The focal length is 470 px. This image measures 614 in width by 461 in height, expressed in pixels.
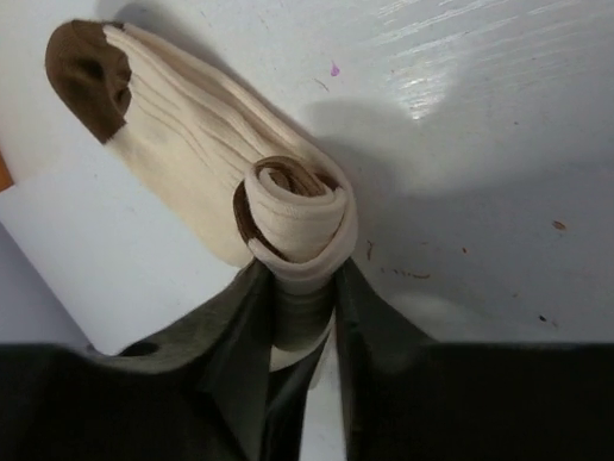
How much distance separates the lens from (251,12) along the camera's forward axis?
0.421 feet

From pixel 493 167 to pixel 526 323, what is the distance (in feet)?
0.161

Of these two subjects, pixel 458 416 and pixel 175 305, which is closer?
pixel 458 416

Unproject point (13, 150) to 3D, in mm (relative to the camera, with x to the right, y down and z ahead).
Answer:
(-232, -63, 372)

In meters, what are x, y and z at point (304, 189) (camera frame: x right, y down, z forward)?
(-0.001, -0.012, 0.138)

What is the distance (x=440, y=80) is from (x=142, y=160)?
13.9 centimetres

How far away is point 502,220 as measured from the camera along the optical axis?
11.5 centimetres

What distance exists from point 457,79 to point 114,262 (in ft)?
1.066

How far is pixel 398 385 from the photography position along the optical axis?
44 millimetres

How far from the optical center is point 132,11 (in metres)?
0.164

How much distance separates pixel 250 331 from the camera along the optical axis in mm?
108

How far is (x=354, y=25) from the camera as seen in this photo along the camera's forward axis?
0.361 ft

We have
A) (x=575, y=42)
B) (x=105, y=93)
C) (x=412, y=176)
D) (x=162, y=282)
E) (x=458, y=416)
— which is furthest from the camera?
(x=162, y=282)

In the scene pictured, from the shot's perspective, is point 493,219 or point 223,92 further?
point 223,92

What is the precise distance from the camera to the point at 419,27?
0.100 m

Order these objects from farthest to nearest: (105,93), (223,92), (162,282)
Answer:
(162,282) → (105,93) → (223,92)

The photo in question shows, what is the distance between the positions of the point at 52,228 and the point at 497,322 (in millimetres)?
415

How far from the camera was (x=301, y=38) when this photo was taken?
122mm

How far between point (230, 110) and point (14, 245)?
2.033 feet

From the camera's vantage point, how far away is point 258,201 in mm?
131

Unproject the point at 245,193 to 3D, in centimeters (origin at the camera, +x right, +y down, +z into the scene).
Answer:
(-1.8, -1.1, 14.1)

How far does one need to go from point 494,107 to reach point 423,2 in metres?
0.027
